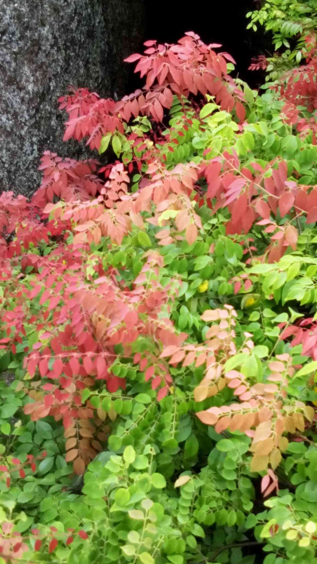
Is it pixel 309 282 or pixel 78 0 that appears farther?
pixel 78 0

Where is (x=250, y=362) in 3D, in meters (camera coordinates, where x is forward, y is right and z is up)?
(1.67, 0.26, -0.23)

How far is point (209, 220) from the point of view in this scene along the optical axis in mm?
2431

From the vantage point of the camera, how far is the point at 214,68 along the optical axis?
2726 mm

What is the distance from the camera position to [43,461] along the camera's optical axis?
2.27 metres

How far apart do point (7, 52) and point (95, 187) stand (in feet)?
4.65

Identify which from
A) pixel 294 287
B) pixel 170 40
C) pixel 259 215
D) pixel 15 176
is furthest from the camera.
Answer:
pixel 170 40

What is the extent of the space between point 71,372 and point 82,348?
98 millimetres

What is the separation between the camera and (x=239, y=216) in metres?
2.00

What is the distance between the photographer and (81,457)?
218 centimetres

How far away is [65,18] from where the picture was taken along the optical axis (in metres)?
4.40

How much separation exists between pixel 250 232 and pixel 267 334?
0.58m

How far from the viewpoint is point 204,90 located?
2.77 m

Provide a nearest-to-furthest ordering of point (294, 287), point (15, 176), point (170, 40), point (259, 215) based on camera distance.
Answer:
point (294, 287), point (259, 215), point (15, 176), point (170, 40)

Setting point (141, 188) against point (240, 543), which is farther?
point (141, 188)

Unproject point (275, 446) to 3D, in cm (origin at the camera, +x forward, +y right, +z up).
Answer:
(156, 31, -43)

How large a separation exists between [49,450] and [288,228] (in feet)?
4.13

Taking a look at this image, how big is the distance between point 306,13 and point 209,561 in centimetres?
396

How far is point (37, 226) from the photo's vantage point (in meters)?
3.16

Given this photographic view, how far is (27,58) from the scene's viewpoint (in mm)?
4249

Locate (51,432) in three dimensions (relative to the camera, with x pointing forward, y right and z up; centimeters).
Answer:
(240, -43, -60)

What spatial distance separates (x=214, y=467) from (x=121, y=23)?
405 cm

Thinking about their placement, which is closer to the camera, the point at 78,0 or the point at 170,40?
the point at 78,0
